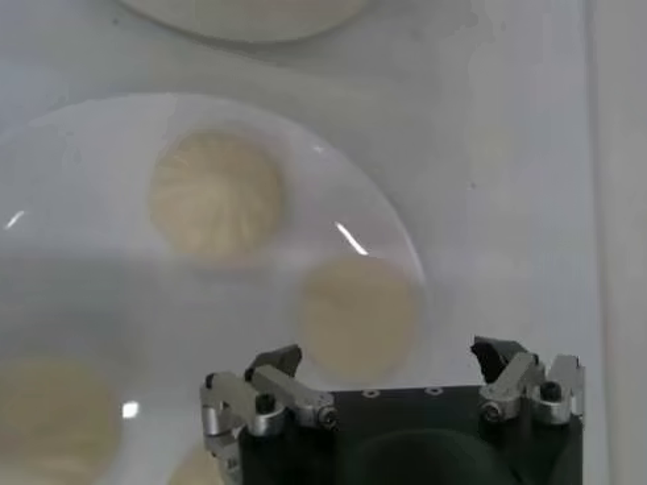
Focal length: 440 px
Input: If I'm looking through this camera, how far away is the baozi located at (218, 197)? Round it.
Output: 29 cm
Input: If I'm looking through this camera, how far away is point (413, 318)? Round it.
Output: 33 cm
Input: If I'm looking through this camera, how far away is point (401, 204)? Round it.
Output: 35 cm
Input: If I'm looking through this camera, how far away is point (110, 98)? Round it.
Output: 27 cm
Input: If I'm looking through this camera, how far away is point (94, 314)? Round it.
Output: 27 cm
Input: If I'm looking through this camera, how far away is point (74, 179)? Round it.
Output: 26 cm
